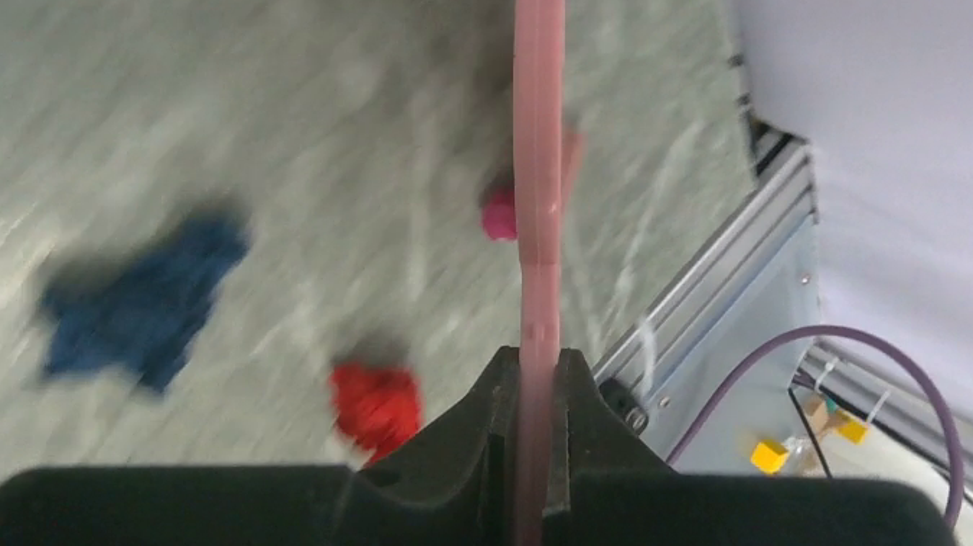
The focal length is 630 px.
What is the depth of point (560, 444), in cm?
8.7
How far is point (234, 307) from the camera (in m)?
0.201
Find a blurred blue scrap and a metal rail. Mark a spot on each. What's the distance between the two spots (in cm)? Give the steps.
Blurred blue scrap: pixel (139, 304), depth: about 17.2 cm
Metal rail: pixel (705, 298), depth: about 41.3 cm
Gap across the image: about 21.1 cm
Depth gap = 41.3 - 17.2 = 24.1 cm
Straight-line distance = sqrt(gap across the image^2 + depth gap^2) = sqrt(21.1^2 + 24.1^2) = 32.0 cm
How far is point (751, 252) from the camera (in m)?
0.426
